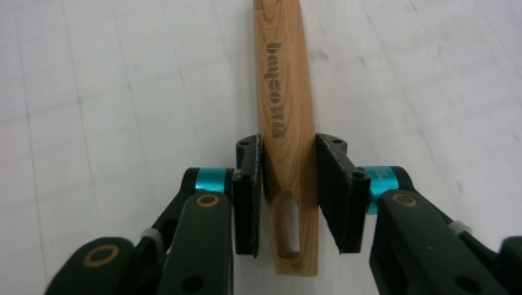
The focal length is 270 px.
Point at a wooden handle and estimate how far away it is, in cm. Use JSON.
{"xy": [287, 128], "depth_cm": 9.2}
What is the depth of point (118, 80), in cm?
12.4
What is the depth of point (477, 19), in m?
0.128
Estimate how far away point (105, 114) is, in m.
0.120
